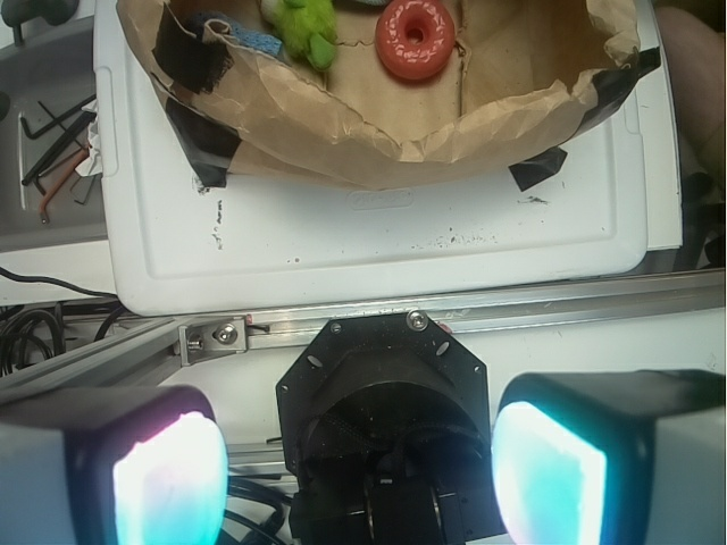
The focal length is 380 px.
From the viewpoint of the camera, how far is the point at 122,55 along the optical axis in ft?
0.835

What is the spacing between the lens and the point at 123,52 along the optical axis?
0.254 m

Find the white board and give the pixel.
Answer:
(376, 232)

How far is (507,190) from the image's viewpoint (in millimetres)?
266

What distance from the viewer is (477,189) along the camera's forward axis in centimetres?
26.7
